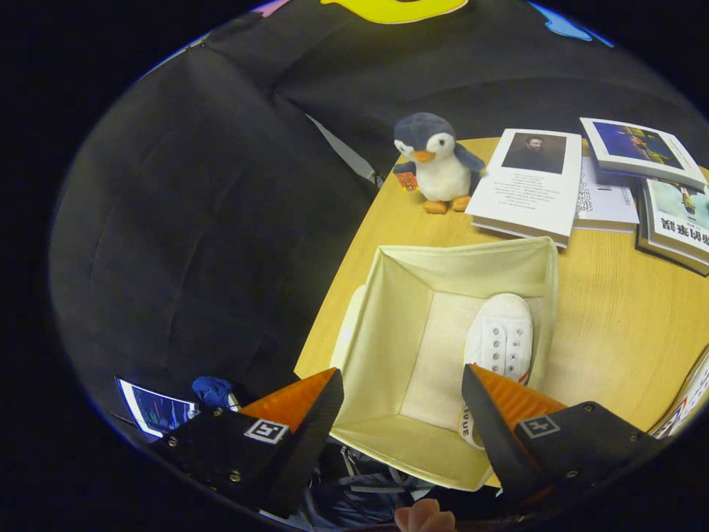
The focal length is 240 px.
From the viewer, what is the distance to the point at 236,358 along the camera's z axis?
85.8cm

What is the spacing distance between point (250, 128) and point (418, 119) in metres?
0.724

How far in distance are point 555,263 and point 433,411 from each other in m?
0.302

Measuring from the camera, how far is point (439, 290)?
358 mm

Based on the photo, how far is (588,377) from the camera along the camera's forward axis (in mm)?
170

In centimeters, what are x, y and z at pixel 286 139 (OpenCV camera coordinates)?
(-29.3, -56.7, 81.5)

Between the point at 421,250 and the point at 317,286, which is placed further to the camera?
the point at 317,286

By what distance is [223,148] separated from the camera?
2.257 feet

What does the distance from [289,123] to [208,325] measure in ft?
3.051

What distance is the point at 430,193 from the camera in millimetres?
441

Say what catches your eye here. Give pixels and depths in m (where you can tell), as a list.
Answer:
- plush penguin (436,163): 0.370 m
- wooden table (624,332)
- storage box (394,296): 0.300 m

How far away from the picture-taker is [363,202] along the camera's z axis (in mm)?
1065

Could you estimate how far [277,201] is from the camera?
86.6 cm

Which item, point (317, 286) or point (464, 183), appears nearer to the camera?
point (464, 183)

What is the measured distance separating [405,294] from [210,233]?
744mm

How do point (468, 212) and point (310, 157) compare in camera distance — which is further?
point (310, 157)

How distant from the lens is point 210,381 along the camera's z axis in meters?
0.763

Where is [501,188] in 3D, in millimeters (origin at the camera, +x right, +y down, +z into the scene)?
(233, -151, 327)
